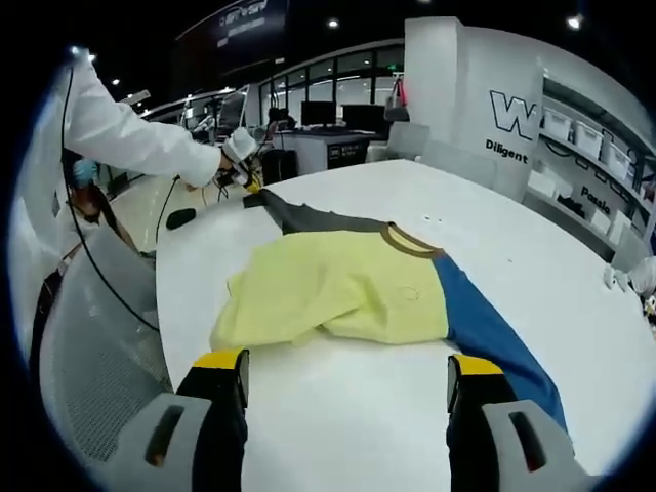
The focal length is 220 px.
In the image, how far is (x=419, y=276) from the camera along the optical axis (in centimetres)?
32.7

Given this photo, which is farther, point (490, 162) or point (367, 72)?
point (367, 72)

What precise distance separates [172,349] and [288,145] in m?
2.667

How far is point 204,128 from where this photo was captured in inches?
120.48

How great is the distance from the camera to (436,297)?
28.9 cm

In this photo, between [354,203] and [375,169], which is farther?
[375,169]

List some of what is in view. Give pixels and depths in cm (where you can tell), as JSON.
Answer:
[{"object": "blue sleeve", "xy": [492, 339], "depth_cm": 22.0}, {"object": "grey mesh chair", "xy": [92, 349]}, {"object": "brown collar", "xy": [408, 241], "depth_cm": 40.4}, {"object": "dark grey sleeve", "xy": [306, 217], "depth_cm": 48.1}]

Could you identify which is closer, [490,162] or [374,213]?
[374,213]

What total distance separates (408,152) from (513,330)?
228.5 centimetres

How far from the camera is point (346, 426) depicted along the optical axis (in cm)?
15.9

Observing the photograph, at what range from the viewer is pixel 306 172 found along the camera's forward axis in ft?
7.698

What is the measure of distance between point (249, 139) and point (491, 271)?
60.4 cm

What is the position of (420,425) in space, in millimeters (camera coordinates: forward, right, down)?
(154, 79, 167)

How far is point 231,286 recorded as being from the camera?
0.303m

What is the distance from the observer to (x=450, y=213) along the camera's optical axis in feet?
1.731

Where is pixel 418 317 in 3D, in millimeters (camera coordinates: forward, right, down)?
(262, 103, 80)

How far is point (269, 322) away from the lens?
0.223 m

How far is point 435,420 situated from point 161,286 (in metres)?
0.458
